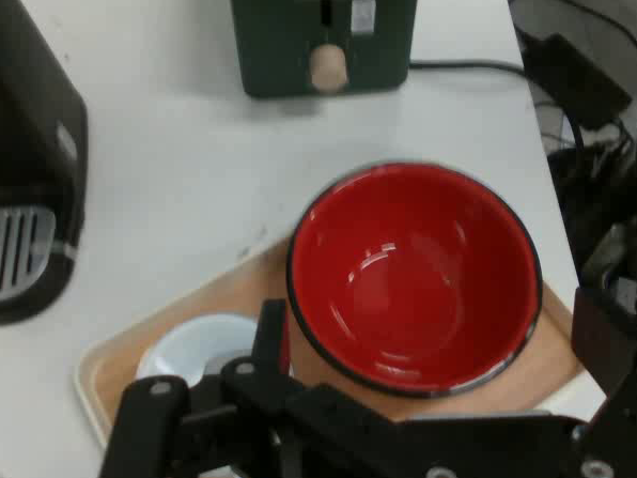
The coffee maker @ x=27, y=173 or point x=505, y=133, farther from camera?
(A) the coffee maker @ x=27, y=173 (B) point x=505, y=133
(B)
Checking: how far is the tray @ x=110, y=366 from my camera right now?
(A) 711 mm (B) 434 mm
(B)
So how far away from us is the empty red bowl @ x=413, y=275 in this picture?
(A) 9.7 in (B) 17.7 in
(B)
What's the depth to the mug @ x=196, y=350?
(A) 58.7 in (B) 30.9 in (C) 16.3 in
(C)
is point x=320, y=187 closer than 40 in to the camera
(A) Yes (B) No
(A)
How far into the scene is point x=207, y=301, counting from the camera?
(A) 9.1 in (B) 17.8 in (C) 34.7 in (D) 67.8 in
(B)
